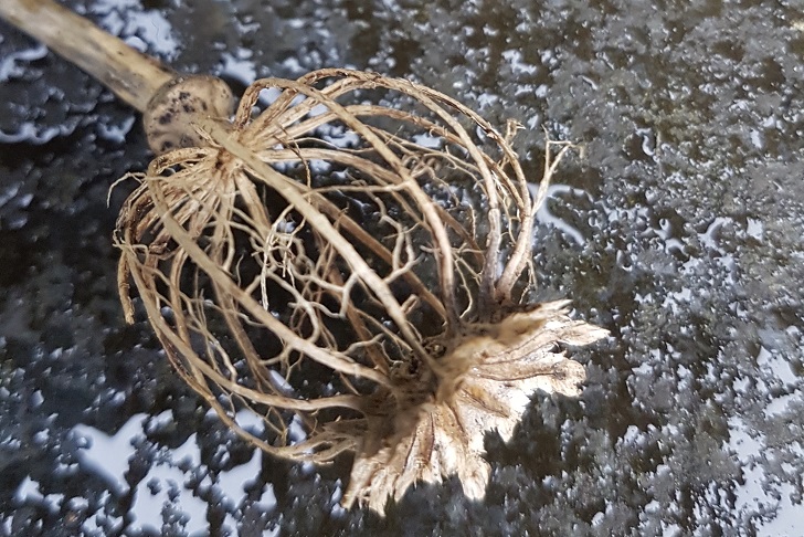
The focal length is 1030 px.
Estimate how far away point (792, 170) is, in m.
0.111
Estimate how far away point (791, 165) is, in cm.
11.1
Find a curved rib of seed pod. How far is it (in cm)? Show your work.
Location: (401, 171)
Opposite edges: (282, 79), (456, 326)
Size in pixels = sqrt((456 - 282)**2 + (326 - 79)**2) = 302 px
Physical size ~ 2.3 cm
Distance = focal length * physical size / size in pixels = 1030 * 2.3 / 302 = 7.8 cm
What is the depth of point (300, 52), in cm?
11.0
